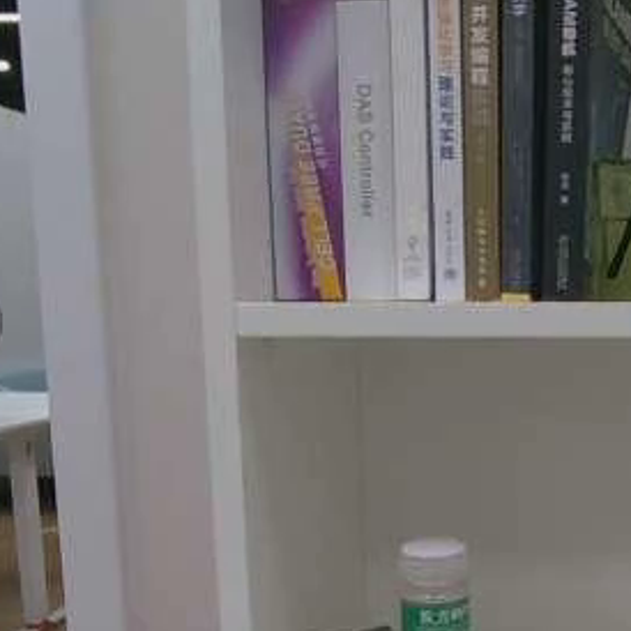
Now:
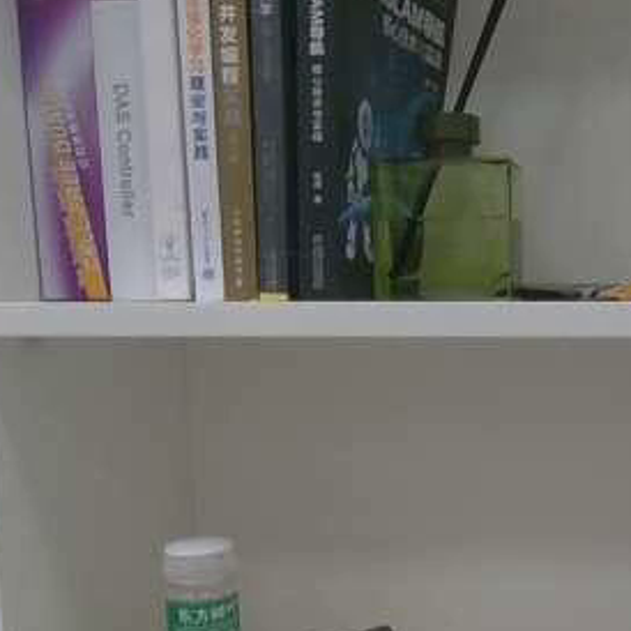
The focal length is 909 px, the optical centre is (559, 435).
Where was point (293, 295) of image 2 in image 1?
[536, 296]
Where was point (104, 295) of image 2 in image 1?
[339, 295]
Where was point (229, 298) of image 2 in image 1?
[470, 298]
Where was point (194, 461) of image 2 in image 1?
[366, 462]
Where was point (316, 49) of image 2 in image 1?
[568, 50]
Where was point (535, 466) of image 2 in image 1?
out of view
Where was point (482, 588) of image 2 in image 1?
out of view
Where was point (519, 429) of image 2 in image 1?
out of view
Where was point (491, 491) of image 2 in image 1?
out of view
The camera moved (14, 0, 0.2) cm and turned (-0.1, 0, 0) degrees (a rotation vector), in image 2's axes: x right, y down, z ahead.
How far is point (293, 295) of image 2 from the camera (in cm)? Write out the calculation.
Match in image 1: (536, 296)
Lens distortion: small
Corrected for the turn = (536, 296) rotated by (0.1, 0, 0) degrees = (536, 294)
Disparity in x = 536 - 293 = 243 px
Pixels from centre = 536 - 559 = -23 px
Depth = (focal length · move right - pixels from centre · move ahead) / disparity = (909 · 14 - (-23) · 0.2) / 243 = (12726 - (-4.6)) / 243 = 12730.6 / 243 = 52.4 cm
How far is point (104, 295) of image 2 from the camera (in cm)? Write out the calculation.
Match in image 1: (339, 295)
Lens distortion: small
Corrected for the turn = (339, 295) rotated by (0.1, 0, 0) degrees = (339, 293)
Disparity in x = 339 - 104 = 235 px
Pixels from centre = 339 - 559 = -220 px
Depth = (focal length · move right - pixels from centre · move ahead) / disparity = (909 · 14 - (-220) · 0.2) / 235 = (12726 - (-44)) / 235 = 12770 / 235 = 54.3 cm
